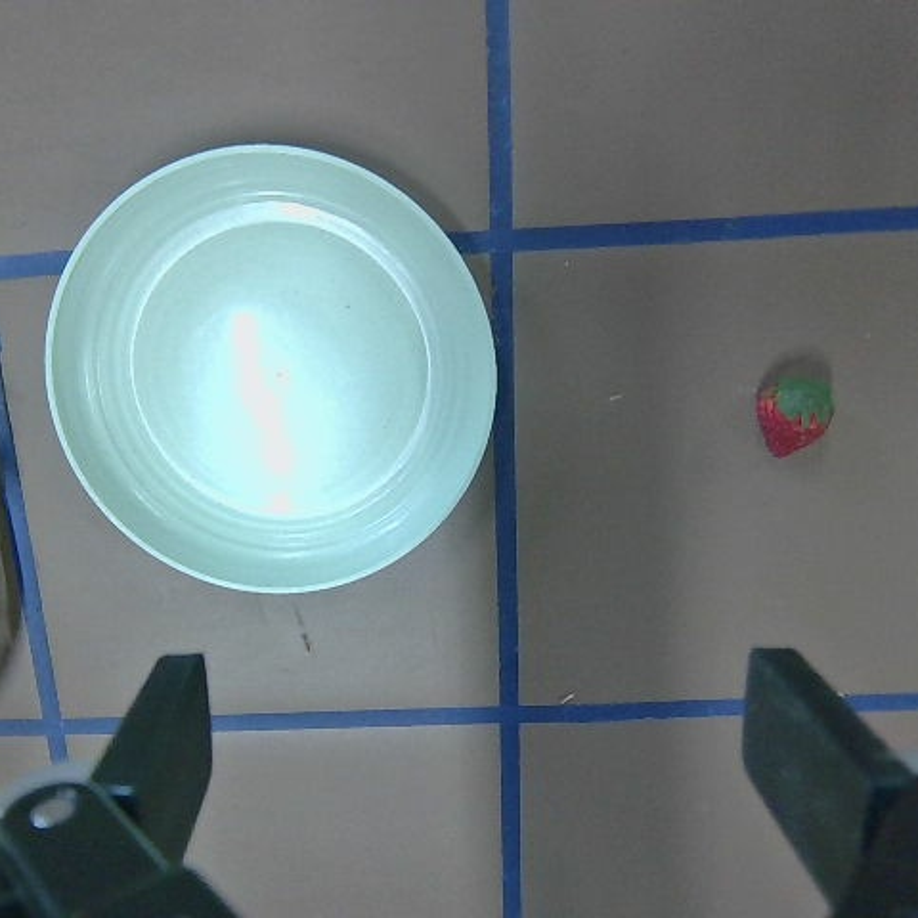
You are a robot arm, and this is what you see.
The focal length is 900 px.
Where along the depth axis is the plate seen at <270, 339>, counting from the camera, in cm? 40.1 centimeters.
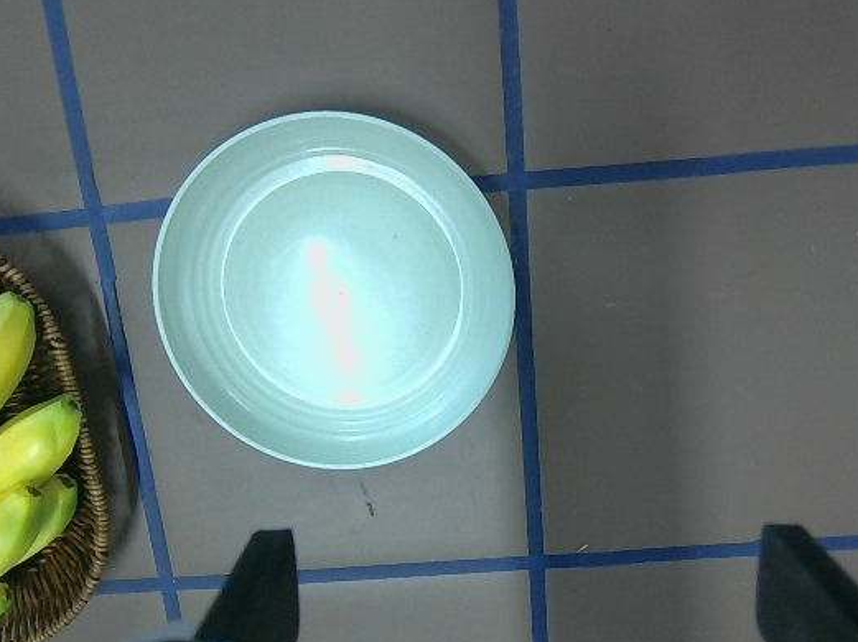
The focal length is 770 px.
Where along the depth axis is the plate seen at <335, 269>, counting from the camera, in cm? 43.0 centimeters.
